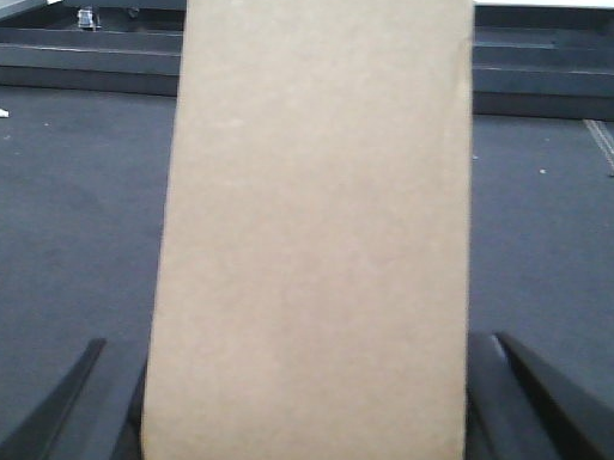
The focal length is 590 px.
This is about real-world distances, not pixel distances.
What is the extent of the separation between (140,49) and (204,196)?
46.23 inches

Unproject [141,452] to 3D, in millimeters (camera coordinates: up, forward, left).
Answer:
(-32, 86, 24)

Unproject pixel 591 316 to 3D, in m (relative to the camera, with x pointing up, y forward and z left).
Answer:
(-0.083, 0.589, -0.275)

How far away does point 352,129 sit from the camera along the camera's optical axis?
0.086 meters

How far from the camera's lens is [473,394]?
8.8 centimetres

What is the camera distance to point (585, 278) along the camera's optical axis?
0.641 meters

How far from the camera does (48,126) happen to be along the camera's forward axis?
38.59 inches

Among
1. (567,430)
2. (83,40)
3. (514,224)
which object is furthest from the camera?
(83,40)

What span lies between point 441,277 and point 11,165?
0.899 meters

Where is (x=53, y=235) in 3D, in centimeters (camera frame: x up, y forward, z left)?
(-0.7, 70.1, 30.2)

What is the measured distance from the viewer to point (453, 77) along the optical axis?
0.286 feet

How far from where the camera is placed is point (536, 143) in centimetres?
92.7

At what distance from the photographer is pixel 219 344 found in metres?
0.084

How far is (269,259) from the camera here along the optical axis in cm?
8.5

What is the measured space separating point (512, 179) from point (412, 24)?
791 millimetres

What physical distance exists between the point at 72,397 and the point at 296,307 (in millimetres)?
35

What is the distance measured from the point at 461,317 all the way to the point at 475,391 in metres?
0.012

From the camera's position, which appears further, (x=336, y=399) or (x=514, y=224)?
(x=514, y=224)

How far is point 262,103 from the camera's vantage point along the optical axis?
87 mm

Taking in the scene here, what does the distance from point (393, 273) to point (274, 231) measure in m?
0.018

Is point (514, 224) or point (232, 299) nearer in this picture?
point (232, 299)

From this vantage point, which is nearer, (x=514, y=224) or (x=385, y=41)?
(x=385, y=41)

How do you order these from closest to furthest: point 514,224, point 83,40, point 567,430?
point 567,430
point 514,224
point 83,40
